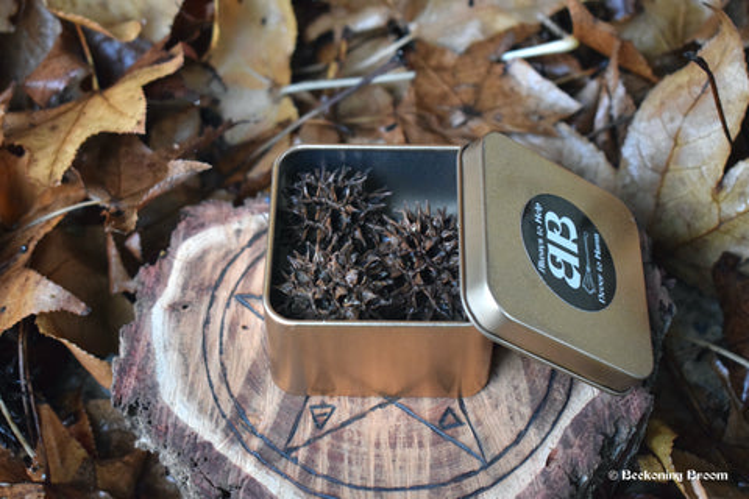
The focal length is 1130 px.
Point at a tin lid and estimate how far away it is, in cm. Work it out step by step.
Position in the image: (553, 265)
Edge pixels: (472, 144), (631, 384)
Span in the image = √((631 - 472)² + (384 - 144)²) = 288 px
Real span ≈ 7.8 cm
Depth = focal length · real span / span in the image = 1130 · 7.8 / 288 = 30.6 cm
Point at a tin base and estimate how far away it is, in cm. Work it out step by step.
Position in the image: (373, 339)
Edge pixels: (364, 148), (379, 395)
Span in the image = √((379 - 364)² + (395 - 148)²) = 247 px
Real span ≈ 6.9 cm
Depth = focal length · real span / span in the image = 1130 · 6.9 / 247 = 31.6 cm
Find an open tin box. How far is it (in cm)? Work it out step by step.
Position in the image: (507, 278)
Edge pixels: (264, 293), (642, 265)
Span in the image = √((642 - 264)² + (293 - 265)²) = 379 px
Real span ≈ 10.4 cm
Depth = focal length · real span / span in the image = 1130 · 10.4 / 379 = 31.0 cm
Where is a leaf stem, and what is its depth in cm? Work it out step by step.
Position in the image: (312, 114)
Edge pixels: (223, 175), (397, 60)
Span in the image = √((397 - 223)² + (175 - 60)²) = 209 px
Real span ≈ 7.4 cm
Depth = focal length · real span / span in the image = 1130 · 7.4 / 209 = 40.0 cm
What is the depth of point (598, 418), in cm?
31.9
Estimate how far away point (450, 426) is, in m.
0.323
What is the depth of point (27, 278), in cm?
34.7
